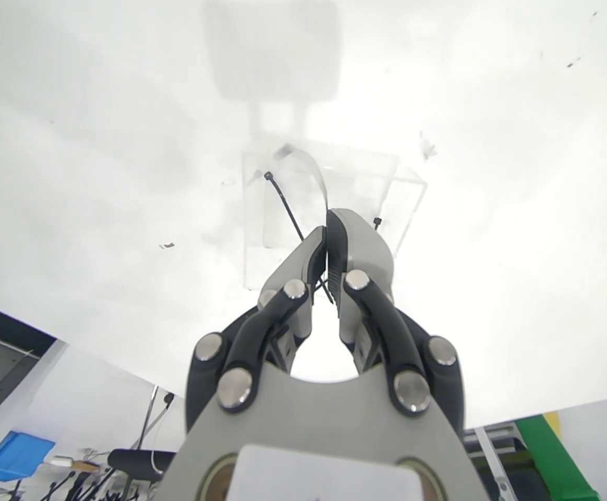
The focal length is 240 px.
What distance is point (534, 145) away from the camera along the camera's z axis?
4.93 inches

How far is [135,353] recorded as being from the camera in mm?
305

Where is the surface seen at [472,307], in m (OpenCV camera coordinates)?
(0.166, 0.054, 0.218)

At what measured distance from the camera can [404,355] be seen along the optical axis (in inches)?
2.58

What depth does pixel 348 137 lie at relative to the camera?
0.13 meters

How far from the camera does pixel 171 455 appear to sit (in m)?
1.33

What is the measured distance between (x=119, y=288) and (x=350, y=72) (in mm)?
260

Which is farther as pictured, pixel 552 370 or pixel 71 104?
pixel 552 370

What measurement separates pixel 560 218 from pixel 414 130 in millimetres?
137

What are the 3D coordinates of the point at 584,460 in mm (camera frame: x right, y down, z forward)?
(2738, 2029, 2215)

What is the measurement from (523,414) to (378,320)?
0.47 metres

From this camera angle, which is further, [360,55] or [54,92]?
[54,92]

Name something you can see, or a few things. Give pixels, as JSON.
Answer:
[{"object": "clear plastic stand", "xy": [388, 175]}, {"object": "thin black zip tie", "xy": [284, 205]}]

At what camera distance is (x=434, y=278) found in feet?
0.66

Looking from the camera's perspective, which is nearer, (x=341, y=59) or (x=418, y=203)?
(x=341, y=59)

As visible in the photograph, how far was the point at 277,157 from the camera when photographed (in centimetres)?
14.6

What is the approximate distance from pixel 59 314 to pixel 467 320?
16.09 inches

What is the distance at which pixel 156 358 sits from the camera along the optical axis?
0.31 metres
